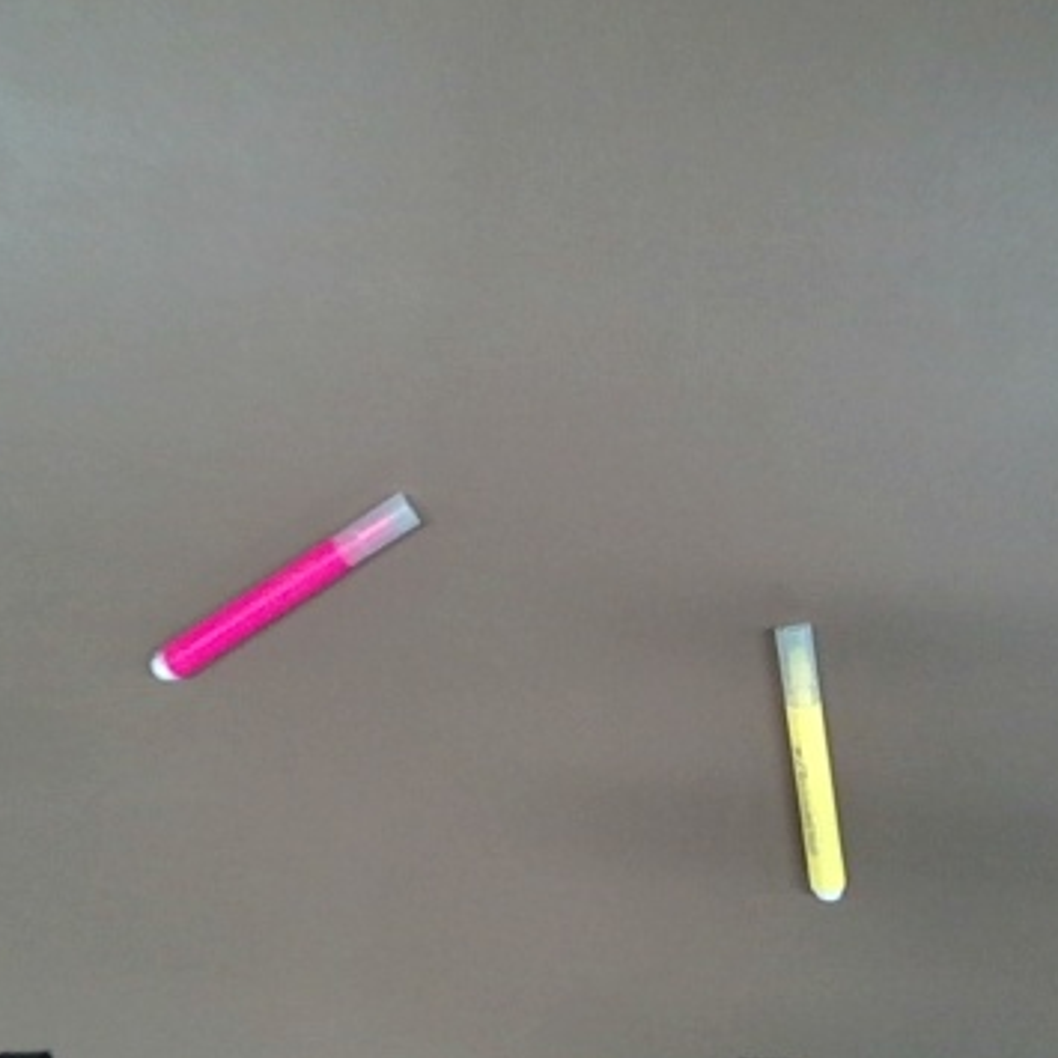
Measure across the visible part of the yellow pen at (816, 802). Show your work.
Physical size: about 13.2 cm
Endpoints: (792, 627), (830, 902)
Size in pixels = sqrt((830 - 792)^2 + (902 - 627)^2) = 278 px
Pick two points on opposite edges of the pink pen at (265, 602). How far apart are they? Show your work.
Physical size: about 13.4 cm
Endpoints: (155, 675), (412, 506)
Size in pixels = sqrt((412 - 155)^2 + (675 - 506)^2) = 308 px
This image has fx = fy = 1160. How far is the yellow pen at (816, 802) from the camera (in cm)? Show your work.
Distance from the camera = focal length * physical size / size in pixels = 1160 * 13.2 / 278 = 55.1 cm
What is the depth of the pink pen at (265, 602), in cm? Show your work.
Distance from the camera = focal length * physical size / size in pixels = 1160 * 13.4 / 308 = 50.5 cm
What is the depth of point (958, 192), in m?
0.461
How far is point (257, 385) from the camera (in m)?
0.479
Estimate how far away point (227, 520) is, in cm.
49.4
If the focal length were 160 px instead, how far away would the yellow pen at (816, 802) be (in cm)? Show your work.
Distance from the camera = focal length * physical size / size in pixels = 160 * 13.2 / 278 = 7.6 cm
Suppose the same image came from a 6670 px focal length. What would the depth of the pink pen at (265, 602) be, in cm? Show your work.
Distance from the camera = focal length * physical size / size in pixels = 6670 * 13.4 / 308 = 290.2 cm
